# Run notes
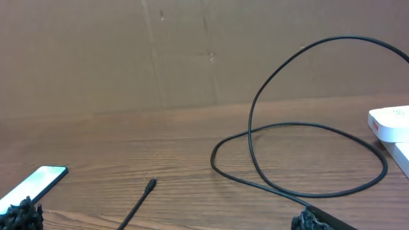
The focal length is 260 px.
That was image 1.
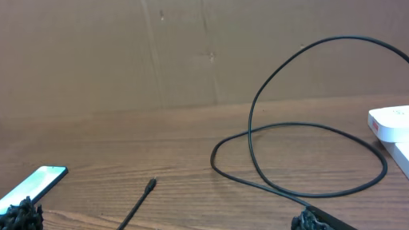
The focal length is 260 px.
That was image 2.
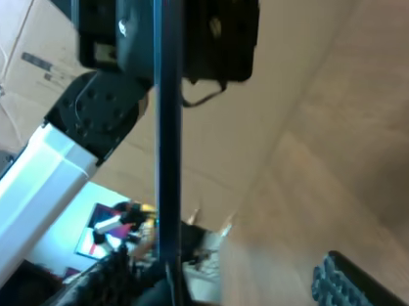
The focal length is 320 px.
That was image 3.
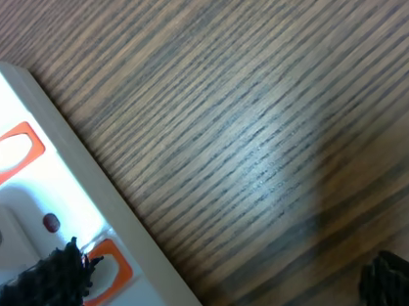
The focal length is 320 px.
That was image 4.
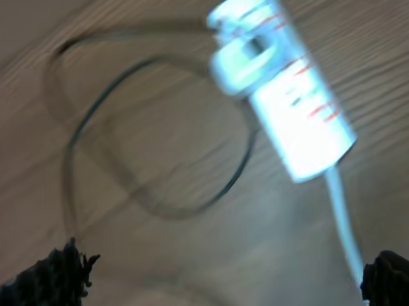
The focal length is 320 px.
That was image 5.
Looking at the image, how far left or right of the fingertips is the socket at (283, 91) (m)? 0.047 right
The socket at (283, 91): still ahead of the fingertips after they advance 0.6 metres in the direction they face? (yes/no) no
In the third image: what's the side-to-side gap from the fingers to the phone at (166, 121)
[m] 0.020 left
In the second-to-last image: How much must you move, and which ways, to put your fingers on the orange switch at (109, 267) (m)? 0.042 left, 0.008 down, 0.007 forward
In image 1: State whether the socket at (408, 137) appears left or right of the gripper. right
